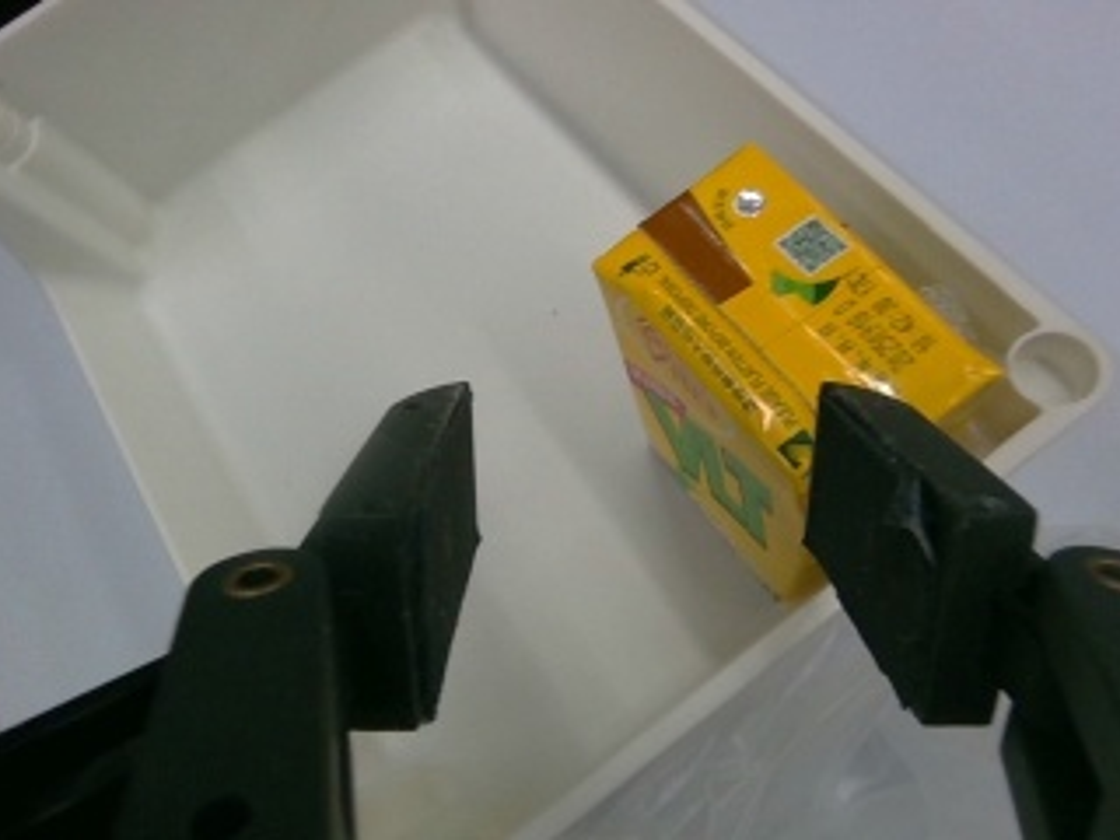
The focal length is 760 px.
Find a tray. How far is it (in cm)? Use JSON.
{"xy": [309, 187], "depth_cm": 30.0}
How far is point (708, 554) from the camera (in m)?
0.22
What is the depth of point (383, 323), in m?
0.27
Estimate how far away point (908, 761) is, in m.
0.19
